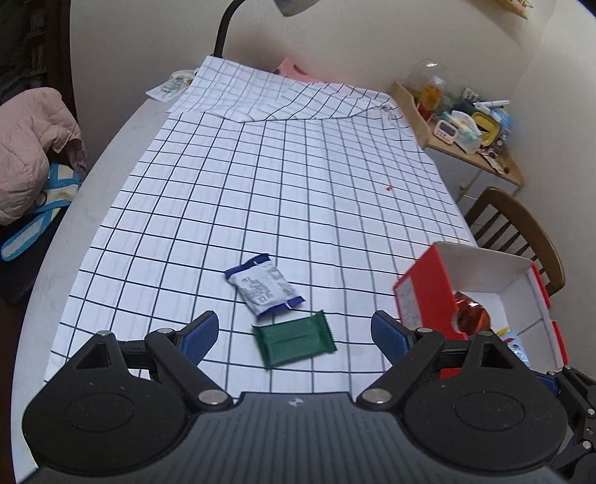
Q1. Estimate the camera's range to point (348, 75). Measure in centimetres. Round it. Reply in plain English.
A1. Point (348, 75) appears at a camera distance of 88 centimetres.

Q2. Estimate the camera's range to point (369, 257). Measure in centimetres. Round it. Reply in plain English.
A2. Point (369, 257) appears at a camera distance of 43 centimetres.

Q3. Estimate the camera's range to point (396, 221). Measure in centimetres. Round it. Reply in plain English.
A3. Point (396, 221) appears at a camera distance of 50 centimetres.

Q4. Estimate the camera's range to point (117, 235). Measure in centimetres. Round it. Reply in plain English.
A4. Point (117, 235) appears at a camera distance of 34 centimetres.

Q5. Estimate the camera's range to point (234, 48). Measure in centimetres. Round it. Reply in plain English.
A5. Point (234, 48) appears at a camera distance of 77 centimetres.

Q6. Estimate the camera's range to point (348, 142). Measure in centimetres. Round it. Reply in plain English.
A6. Point (348, 142) appears at a camera distance of 65 centimetres.

